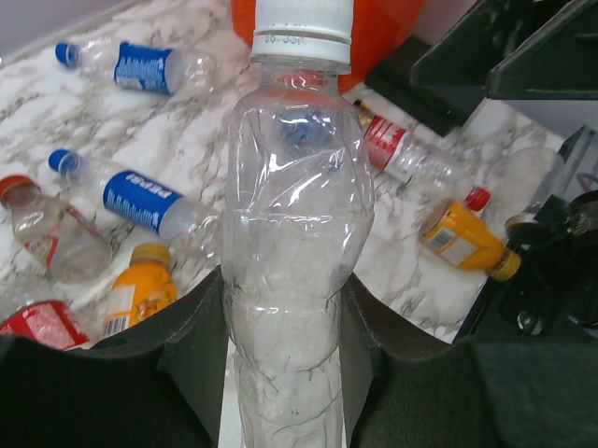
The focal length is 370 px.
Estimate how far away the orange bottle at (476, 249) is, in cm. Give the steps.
Physical size ≈ 12.1 cm
Edge pixels: (430, 214), (511, 275)
Size in the image = √((511 - 430)² + (275 - 214)²) = 101 px
Depth = focal length · physical size / size in the image = 370 · 12.1 / 101 = 44.3 cm
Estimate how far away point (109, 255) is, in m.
0.388
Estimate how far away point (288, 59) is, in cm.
10.3
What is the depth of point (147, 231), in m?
0.433
